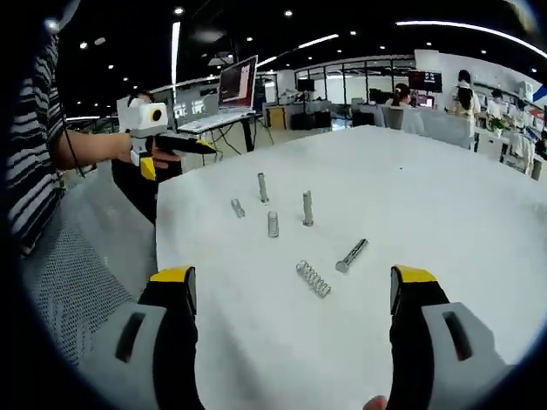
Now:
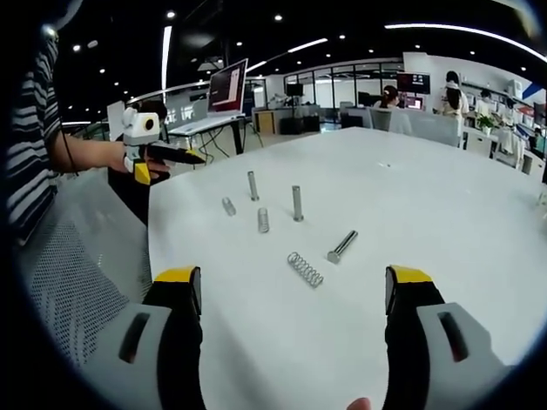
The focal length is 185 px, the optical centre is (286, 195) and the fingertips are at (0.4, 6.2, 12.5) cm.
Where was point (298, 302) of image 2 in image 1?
[306, 311]
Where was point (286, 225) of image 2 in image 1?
[295, 229]
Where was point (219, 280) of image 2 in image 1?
[225, 286]
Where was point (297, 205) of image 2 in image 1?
[307, 210]
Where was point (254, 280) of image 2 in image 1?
[262, 286]
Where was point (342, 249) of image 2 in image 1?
[351, 259]
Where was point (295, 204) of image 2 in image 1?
[306, 208]
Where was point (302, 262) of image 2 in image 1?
[311, 271]
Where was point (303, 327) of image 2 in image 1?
[311, 337]
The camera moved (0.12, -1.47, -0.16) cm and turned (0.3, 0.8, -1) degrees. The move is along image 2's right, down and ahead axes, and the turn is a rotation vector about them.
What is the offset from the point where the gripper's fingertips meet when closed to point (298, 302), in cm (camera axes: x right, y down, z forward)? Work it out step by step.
Same point in image 1: (306, 311)
Lens distortion: too large to triangulate
Depth by eye ≈ 17.3 cm
Right of the camera ≈ 1.3 cm
Down from the camera ≈ 11.4 cm
Offset = (right, down, depth) - fingertips = (1.3, 11.4, 17.3) - (0.4, 6.2, 12.5) = (0.9, 5.2, 4.8) cm
If I closed now, would that point be between the fingertips? no
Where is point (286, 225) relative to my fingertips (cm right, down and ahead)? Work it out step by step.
Same point in image 1: (295, 229)
Lens distortion: small
Without the rotation = (295, 229) rotated by (-0.3, -0.8, 1) degrees = (292, 230)
Shift in x = 292 - 286 = 6 px, too small to triangulate
Depth by eye ≈ 30.9 cm
Right of the camera = (x - centre x) × depth / focal length = (286 - 286) × 30.9 / 185 = 0.0 cm
Down from the camera = (y - centre y) × depth / focal length = (225 - 195) × 30.9 / 185 = 5.0 cm
Offset = (right, down, depth) - fingertips = (0.0, 5.0, 30.9) - (0.4, 6.2, 12.5) = (-0.4, -1.2, 18.4) cm
If I closed now, would that point be between the fingertips? no
